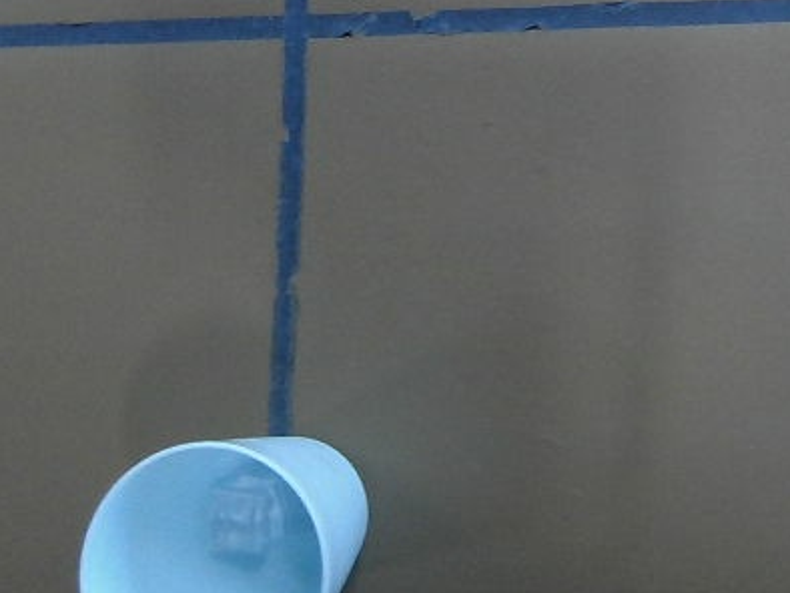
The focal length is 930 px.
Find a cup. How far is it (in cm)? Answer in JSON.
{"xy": [219, 543], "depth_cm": 34.5}
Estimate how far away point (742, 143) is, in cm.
35.7
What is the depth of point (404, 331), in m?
0.361
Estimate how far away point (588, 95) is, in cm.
36.5
